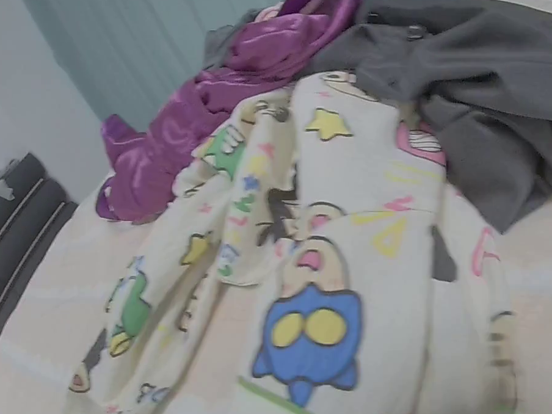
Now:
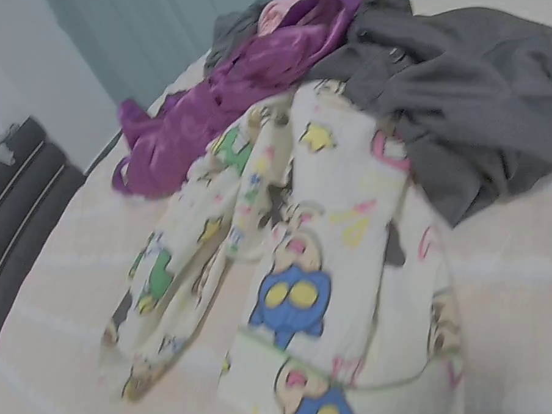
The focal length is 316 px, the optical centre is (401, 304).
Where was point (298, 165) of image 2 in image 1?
[304, 165]
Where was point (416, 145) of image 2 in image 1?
[455, 127]
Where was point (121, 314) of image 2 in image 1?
[95, 355]
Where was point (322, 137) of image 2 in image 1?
[333, 125]
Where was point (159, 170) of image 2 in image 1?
[142, 187]
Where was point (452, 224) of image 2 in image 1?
[501, 229]
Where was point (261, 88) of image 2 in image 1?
[256, 83]
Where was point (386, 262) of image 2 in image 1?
[435, 276]
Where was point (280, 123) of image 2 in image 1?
[279, 118]
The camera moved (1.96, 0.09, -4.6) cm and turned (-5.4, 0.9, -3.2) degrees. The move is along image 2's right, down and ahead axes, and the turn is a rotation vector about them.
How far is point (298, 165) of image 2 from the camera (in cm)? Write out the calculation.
Same point in image 1: (304, 165)
Lens distortion: too large to triangulate
Estimated depth ≈ 16.7 cm
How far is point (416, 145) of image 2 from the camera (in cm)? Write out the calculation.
Same point in image 1: (455, 127)
Lens distortion: too large to triangulate
Estimated depth ≈ 16.3 cm
